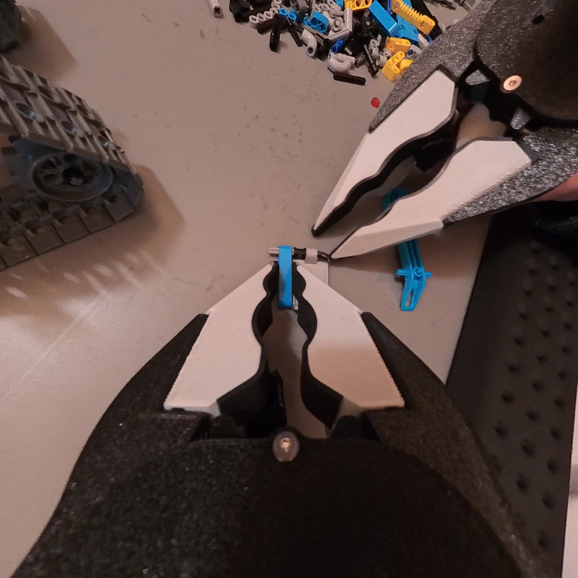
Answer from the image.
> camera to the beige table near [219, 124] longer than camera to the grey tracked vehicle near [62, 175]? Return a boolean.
True
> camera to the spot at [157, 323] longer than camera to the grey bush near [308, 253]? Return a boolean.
False
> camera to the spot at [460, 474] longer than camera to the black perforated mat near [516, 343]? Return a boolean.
False
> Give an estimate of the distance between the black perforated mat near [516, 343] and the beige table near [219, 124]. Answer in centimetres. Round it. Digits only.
26
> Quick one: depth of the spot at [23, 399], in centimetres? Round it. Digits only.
11
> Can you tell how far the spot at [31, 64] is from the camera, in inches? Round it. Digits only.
6
